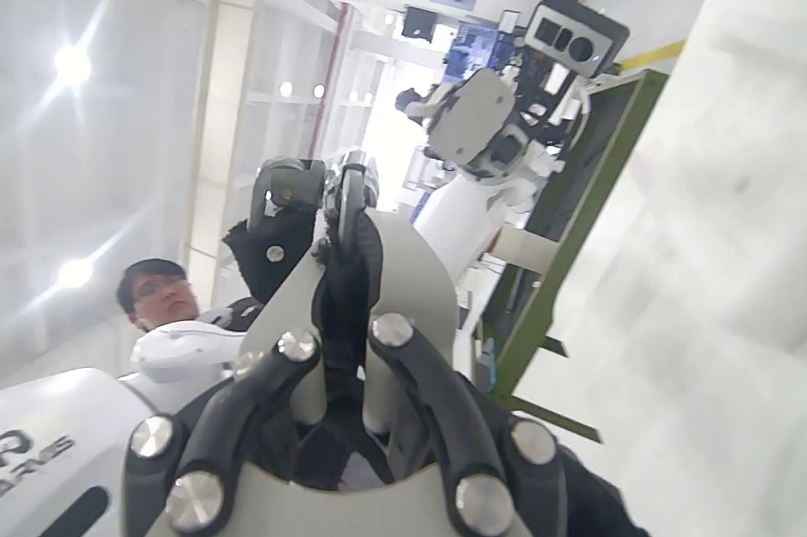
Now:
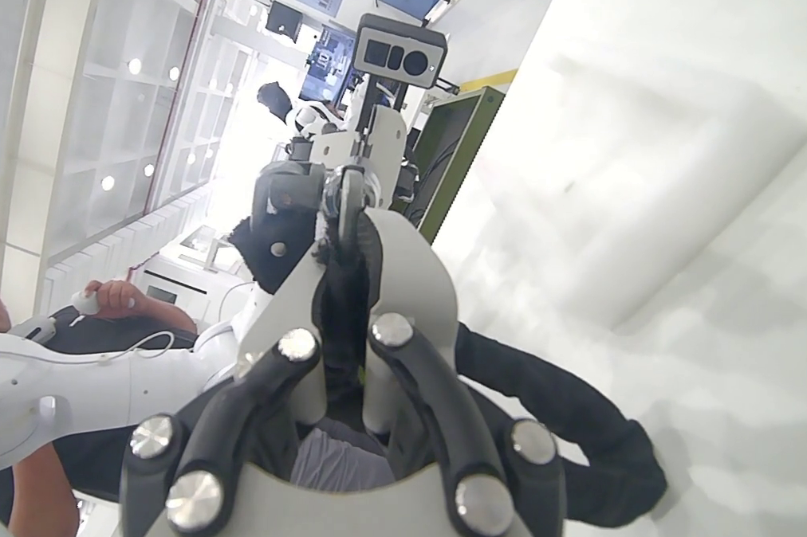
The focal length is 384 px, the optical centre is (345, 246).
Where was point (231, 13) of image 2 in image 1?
[368, 25]
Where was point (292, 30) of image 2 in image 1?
[427, 32]
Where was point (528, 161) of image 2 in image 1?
[693, 156]
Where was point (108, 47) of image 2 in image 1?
[264, 75]
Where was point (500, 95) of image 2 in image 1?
[663, 77]
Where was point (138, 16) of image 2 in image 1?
[287, 43]
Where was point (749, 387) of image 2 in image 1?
out of view
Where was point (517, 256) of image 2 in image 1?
[679, 264]
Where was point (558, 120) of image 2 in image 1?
[729, 108]
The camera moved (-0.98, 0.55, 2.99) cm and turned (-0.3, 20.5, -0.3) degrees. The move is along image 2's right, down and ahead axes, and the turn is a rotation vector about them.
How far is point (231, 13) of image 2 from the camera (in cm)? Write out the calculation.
In image 1: (368, 25)
Lens distortion: small
With the camera's turn undone = (368, 25) rotated by (0.3, -20.5, 0.3) degrees = (228, 12)
Disparity in x = 228 - 231 = -3 px, too small to triangulate
Estimated depth ~ 523.8 cm
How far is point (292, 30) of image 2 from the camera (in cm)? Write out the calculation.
In image 1: (427, 32)
Lens distortion: small
With the camera's turn undone = (427, 32) rotated by (0.3, -20.5, 0.3) degrees = (289, 32)
Disparity in x = 289 - 292 = -3 px, too small to triangulate
Estimated depth ~ 462.8 cm
